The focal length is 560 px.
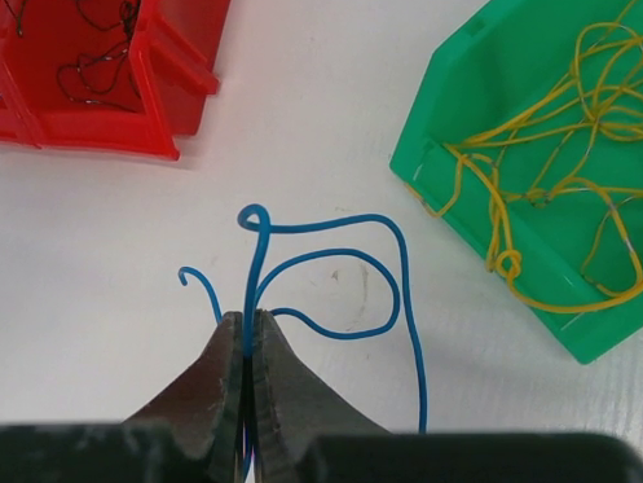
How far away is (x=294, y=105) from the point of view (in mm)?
337

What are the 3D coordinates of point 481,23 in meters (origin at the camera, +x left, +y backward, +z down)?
(-0.060, -0.223, -0.083)

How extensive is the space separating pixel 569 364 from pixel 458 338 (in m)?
0.047

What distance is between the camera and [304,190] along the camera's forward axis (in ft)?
1.054

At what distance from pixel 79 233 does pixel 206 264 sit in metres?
0.110

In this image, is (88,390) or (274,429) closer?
(274,429)

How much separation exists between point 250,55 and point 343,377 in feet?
0.689

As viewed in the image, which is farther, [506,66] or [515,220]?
[506,66]

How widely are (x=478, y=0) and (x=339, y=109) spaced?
9.1 cm

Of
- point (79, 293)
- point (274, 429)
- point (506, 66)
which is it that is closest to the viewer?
point (274, 429)

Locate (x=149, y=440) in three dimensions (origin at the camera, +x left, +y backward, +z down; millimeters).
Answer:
(10, -31, 12)

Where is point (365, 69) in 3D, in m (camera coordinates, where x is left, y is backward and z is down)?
(-0.024, -0.326, -0.098)

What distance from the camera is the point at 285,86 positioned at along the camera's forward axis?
0.343m

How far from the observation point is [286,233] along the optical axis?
31.9 centimetres

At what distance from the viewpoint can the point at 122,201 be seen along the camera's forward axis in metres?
0.368

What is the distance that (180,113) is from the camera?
13.20 inches

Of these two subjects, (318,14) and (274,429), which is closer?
(274,429)

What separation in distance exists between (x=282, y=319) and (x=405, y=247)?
7.7 centimetres

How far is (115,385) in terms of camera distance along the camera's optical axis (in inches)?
13.20

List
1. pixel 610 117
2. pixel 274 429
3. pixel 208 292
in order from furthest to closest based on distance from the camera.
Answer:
pixel 208 292 → pixel 610 117 → pixel 274 429

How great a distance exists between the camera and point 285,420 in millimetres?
76

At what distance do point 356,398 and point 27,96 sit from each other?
27.0 centimetres

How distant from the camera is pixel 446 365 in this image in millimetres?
273
